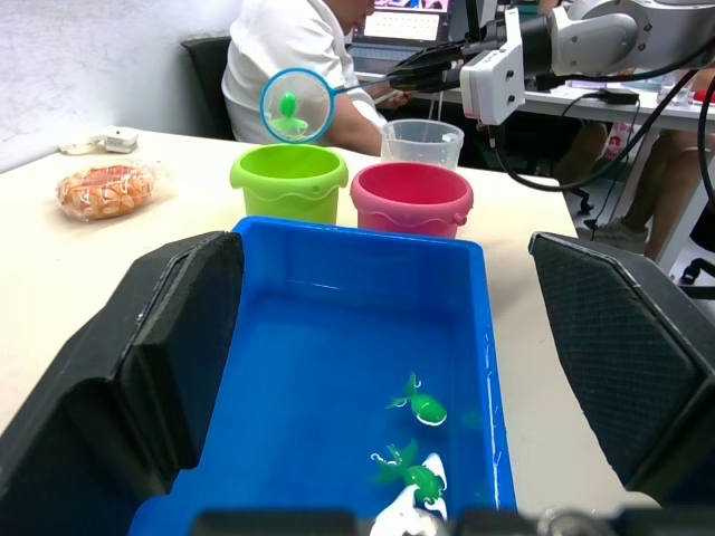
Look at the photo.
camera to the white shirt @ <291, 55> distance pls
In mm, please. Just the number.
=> 833
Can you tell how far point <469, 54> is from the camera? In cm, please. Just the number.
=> 33.9
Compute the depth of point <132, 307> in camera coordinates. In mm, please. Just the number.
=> 62
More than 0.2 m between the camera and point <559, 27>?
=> yep
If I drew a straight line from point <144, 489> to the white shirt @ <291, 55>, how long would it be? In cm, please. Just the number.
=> 89.0
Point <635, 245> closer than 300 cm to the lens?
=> yep
